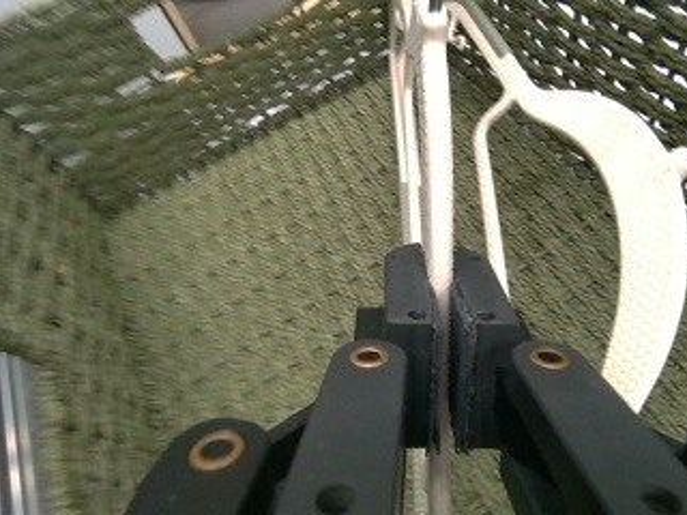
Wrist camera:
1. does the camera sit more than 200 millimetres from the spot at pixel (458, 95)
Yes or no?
Yes.
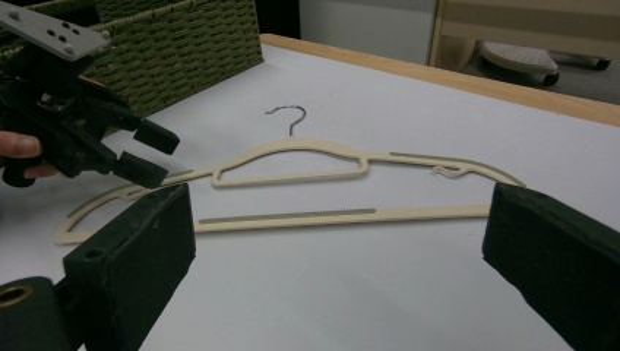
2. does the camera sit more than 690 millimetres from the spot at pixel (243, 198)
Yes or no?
No.
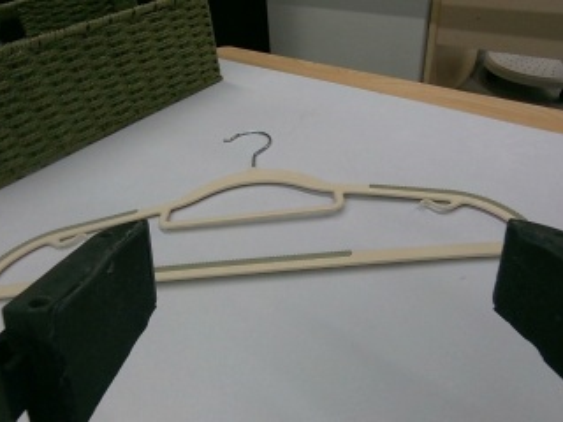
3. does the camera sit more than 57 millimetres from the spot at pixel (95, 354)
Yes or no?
Yes.
